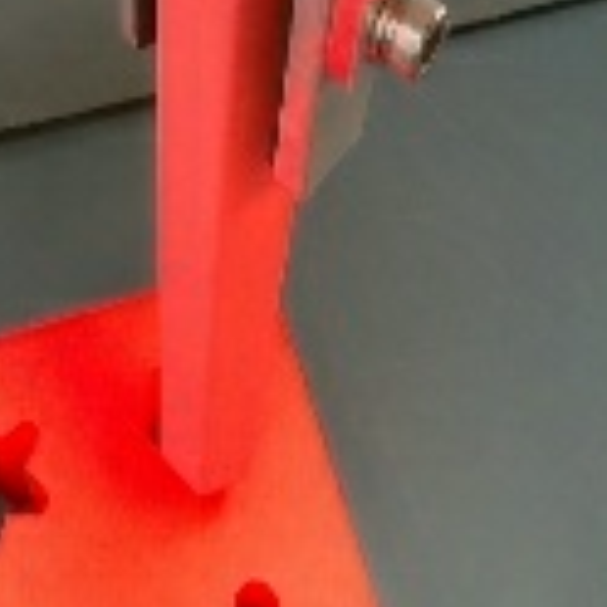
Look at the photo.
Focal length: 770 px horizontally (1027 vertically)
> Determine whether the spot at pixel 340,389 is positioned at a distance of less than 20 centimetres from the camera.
no
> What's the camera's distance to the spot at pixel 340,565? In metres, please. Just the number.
0.265
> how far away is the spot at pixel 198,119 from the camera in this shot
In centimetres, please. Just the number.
14.3
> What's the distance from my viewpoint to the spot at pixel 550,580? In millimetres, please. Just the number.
333
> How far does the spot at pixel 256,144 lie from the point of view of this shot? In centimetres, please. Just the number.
14.8
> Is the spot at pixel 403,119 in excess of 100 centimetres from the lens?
no
